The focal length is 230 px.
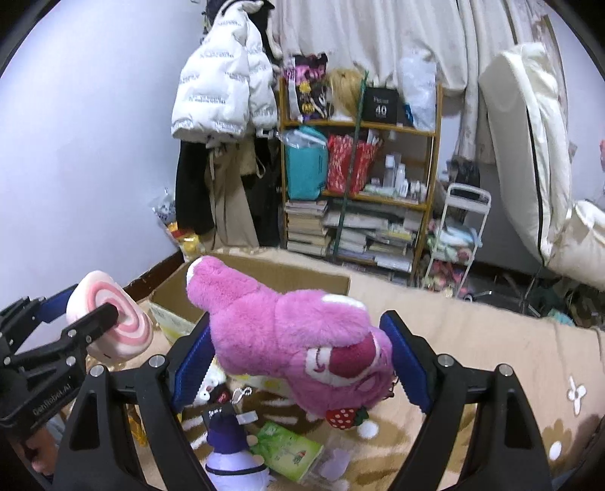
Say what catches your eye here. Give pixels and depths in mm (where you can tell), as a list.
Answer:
- beige patterned blanket (491,340): 309 mm
- magenta bear plush (295,328): 90 mm
- purple plush (230,449)
- green tissue pack (287,449): 179 mm

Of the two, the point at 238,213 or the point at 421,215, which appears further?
the point at 238,213

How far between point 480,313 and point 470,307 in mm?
28

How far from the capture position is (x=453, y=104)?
81.2cm

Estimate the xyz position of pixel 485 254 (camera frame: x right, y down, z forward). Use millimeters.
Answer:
(1123, 24, 1097)

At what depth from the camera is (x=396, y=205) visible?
101.6 cm

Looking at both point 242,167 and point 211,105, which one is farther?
point 242,167

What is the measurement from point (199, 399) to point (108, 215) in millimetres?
1050

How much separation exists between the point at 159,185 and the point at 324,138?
86.7 cm

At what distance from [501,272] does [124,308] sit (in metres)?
1.652

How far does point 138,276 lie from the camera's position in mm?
1057

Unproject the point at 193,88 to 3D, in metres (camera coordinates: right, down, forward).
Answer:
(-0.375, -0.568, 0.604)

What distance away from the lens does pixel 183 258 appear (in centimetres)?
130.8

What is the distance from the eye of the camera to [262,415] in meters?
0.244

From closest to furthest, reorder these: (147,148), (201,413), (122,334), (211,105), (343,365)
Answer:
(343,365), (122,334), (201,413), (211,105), (147,148)

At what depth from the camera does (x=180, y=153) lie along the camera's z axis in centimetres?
91.5

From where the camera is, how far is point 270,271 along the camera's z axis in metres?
0.349

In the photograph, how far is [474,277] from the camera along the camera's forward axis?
1.103 meters
